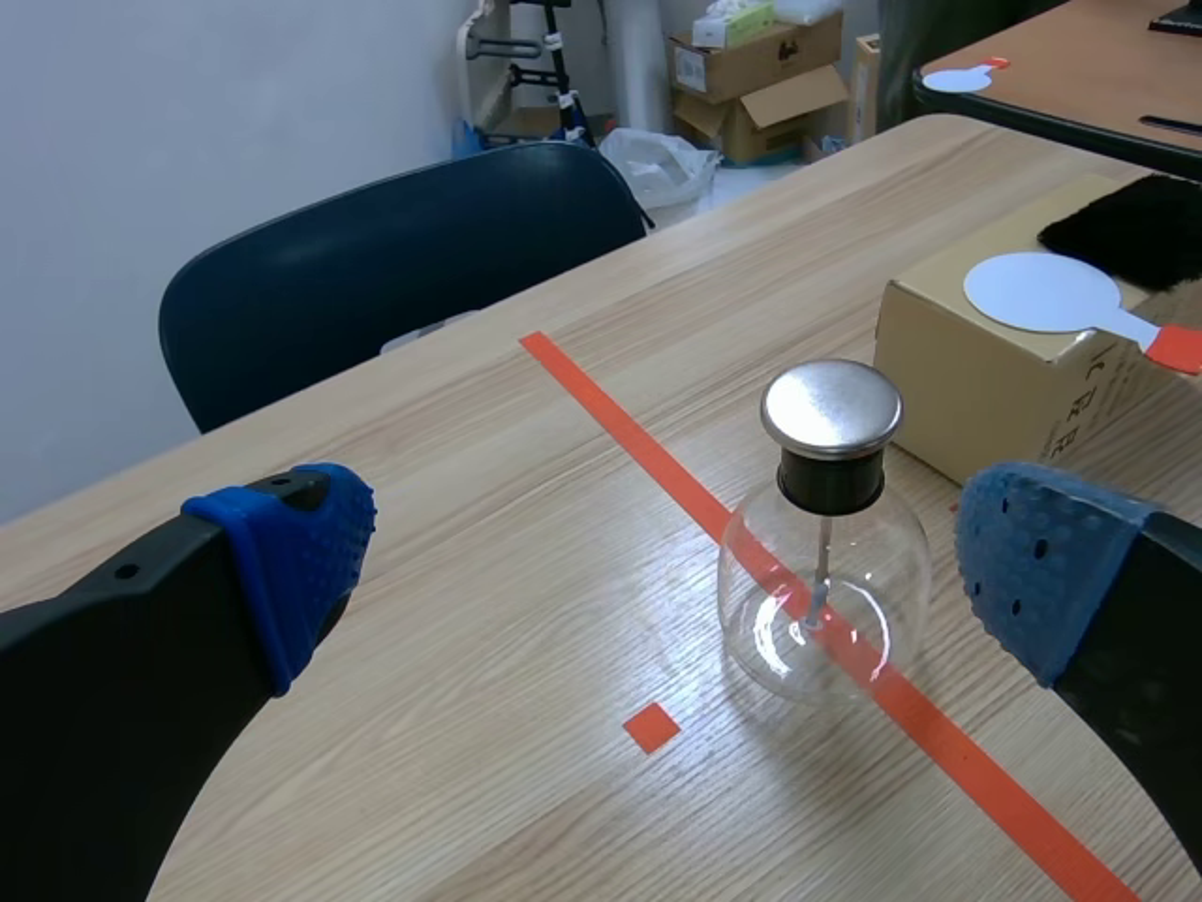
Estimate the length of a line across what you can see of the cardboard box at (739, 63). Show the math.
Physical span ≈ 49.6 cm
Opposite edges: (671, 72), (841, 50)
Span in the image = sqrt((841 - 671)^2 + (72 - 50)^2) = 171 px
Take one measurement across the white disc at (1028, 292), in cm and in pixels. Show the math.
Physical span ≈ 7.2 cm
Opposite edges: (966, 292), (1120, 292)
Span in the image = 1120 - 966 = 154 px
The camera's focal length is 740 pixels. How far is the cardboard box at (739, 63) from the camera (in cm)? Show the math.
Depth = focal length * physical span / span in the image = 740 * 49.6 / 171 = 214.6 cm
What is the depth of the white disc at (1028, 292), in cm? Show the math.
Depth = focal length * physical span / span in the image = 740 * 7.2 / 154 = 34.6 cm
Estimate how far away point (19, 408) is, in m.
0.87
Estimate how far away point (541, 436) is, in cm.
49.5
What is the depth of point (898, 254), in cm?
58.4
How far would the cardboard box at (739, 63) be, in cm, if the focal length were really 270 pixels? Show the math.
Depth = focal length * physical span / span in the image = 270 * 49.6 / 171 = 78.3 cm
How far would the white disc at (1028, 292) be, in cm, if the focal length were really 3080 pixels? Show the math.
Depth = focal length * physical span / span in the image = 3080 * 7.2 / 154 = 144.0 cm
